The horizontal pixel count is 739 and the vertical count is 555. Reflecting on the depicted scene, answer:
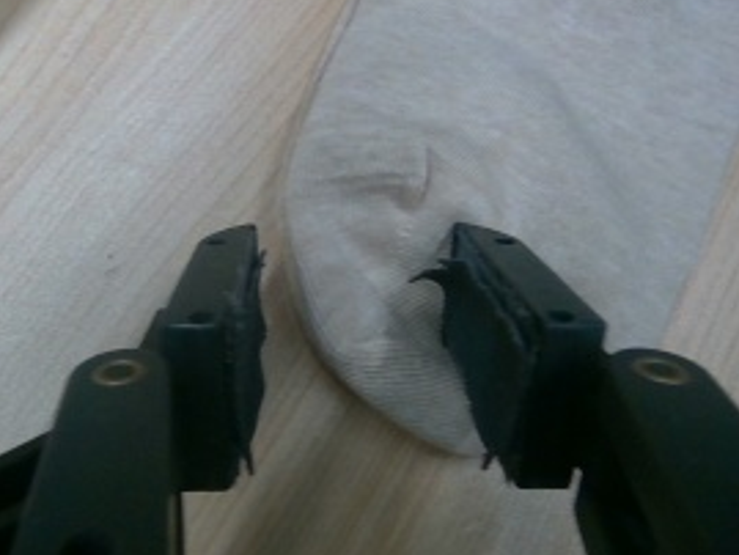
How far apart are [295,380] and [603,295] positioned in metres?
0.059

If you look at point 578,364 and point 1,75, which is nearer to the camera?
point 578,364

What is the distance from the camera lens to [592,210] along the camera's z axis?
0.123 m

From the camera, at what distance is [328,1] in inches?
5.01

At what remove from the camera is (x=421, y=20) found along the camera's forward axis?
0.414ft

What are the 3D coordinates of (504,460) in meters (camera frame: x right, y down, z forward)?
(0.017, 0.024, 0.079)

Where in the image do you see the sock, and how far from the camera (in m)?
[539, 108], 0.125 m

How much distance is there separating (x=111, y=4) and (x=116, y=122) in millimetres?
27

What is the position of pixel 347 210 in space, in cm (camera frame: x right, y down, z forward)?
(-0.4, -1.1, 10.1)

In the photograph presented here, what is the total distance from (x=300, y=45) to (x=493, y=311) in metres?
0.074

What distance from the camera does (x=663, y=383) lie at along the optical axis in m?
0.069

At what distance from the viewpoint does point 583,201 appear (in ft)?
0.404

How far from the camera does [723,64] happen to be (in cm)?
13.9

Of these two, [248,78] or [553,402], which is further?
[248,78]

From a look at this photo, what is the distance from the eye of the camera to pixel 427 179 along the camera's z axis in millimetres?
103

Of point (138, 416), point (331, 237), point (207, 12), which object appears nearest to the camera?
point (138, 416)

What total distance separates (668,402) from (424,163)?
0.179 feet

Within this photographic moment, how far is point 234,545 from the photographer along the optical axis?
9.8cm
